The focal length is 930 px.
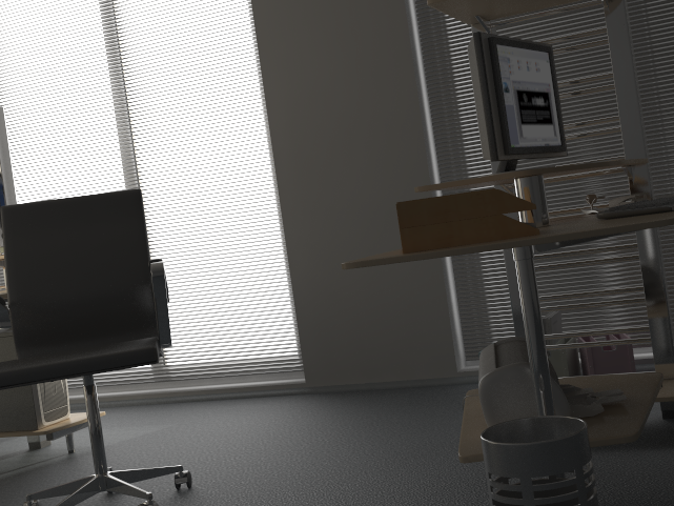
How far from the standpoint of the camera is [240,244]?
4853 millimetres

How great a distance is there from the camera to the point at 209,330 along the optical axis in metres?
5.12

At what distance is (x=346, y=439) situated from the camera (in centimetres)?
359

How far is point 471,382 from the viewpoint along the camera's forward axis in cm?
431

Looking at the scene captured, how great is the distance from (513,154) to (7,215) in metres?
1.78

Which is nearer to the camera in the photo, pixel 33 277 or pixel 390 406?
pixel 33 277

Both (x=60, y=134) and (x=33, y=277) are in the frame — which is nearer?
(x=33, y=277)

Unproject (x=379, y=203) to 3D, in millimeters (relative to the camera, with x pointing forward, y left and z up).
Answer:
(4446, -202, 237)

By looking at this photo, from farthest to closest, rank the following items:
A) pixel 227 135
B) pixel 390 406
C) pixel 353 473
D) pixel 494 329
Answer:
pixel 227 135
pixel 494 329
pixel 390 406
pixel 353 473

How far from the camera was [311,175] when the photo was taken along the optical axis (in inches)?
180

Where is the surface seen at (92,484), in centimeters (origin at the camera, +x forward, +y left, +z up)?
(305, 78, -74)

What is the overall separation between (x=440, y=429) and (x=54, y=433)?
1.66 meters

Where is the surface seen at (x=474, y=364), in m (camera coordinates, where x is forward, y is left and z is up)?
(4.47, -0.66, -0.53)

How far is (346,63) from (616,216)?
237 centimetres

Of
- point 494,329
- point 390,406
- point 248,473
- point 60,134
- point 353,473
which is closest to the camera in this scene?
point 353,473

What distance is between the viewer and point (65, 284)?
325 centimetres

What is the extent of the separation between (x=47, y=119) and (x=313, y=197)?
1.86 meters

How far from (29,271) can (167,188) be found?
1.95m

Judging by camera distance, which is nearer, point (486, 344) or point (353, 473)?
point (353, 473)

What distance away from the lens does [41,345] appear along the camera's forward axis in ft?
10.7

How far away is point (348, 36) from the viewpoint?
4.43 m

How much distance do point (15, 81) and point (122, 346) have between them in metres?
3.10

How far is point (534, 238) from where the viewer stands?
194cm
